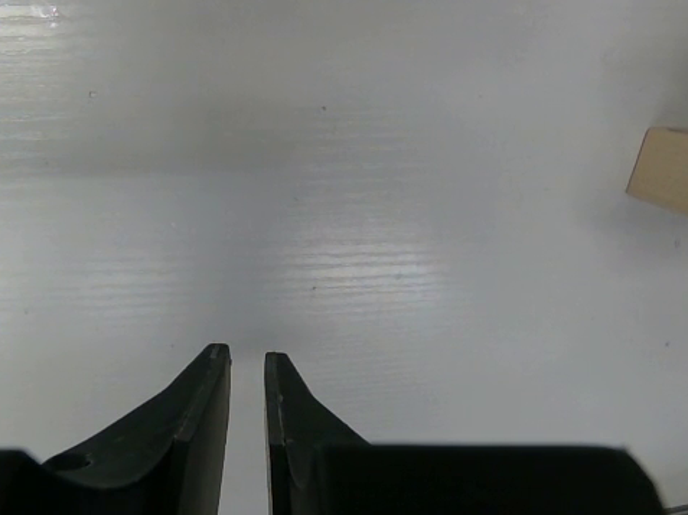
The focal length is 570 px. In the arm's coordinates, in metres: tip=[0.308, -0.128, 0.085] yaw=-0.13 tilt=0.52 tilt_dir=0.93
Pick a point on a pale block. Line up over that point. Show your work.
Pale block: at (685, 176)
Where the gripper would land: (199, 260)
Offset right in the image ≈ 0.192 m
Offset up in the image ≈ 0.027 m
Image right, in the arm's axes = (cos(yaw), sin(yaw)) = (cos(-0.13), sin(-0.13)) = (0.992, -0.130)
Image up, in the arm's axes = (-sin(yaw), cos(yaw)) = (0.130, 0.992)
Move = offset right × image right + offset up × image up = 0.192 × (0.992, -0.130) + 0.027 × (0.130, 0.992) = (0.194, 0.002) m
Target = tip + move = (0.308, -0.128) + (0.194, 0.002) = (0.502, -0.126) m
Distance to move = √(0.194² + 0.002²) = 0.194 m
Lined up to begin with (within 0.02 m)? 0.194 ≥ 0.02, so no
